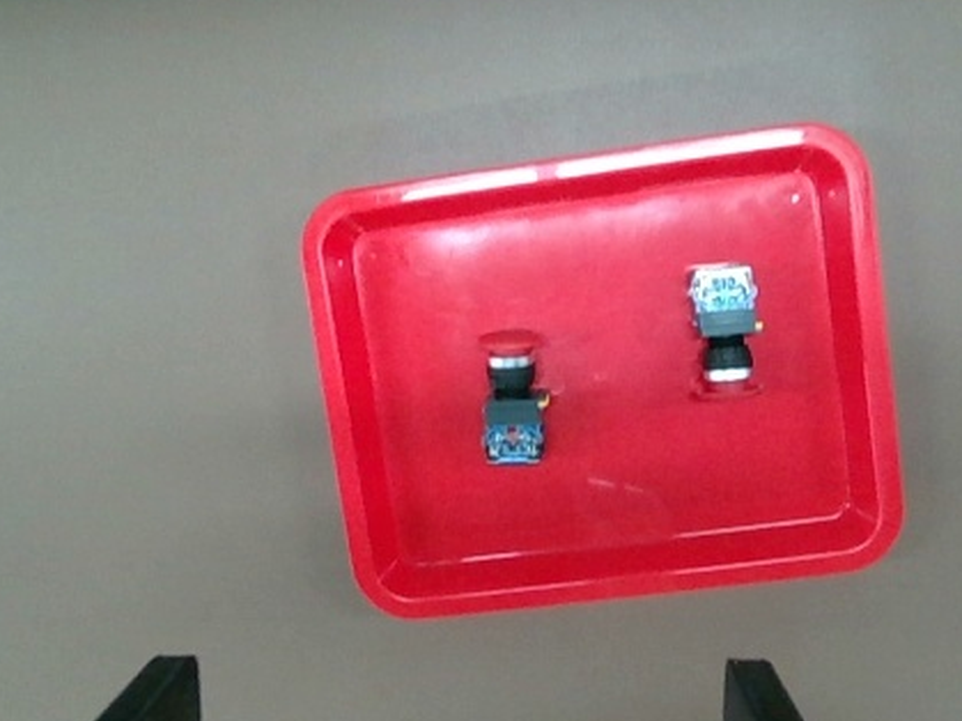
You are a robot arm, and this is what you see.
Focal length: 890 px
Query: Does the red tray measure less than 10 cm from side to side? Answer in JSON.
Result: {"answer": false}
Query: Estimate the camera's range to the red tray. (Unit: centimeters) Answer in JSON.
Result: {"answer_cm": 55.5}
